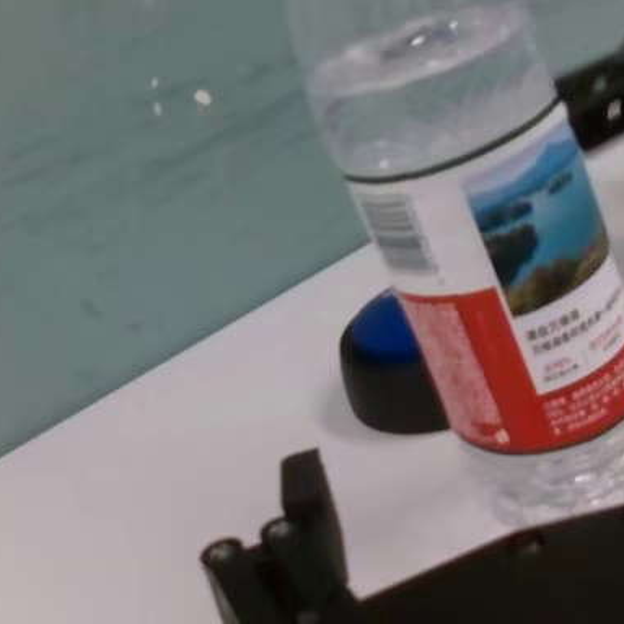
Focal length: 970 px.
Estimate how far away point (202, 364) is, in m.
0.53
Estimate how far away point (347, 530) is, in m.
0.34
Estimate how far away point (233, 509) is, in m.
0.39
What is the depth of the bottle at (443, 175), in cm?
25.4
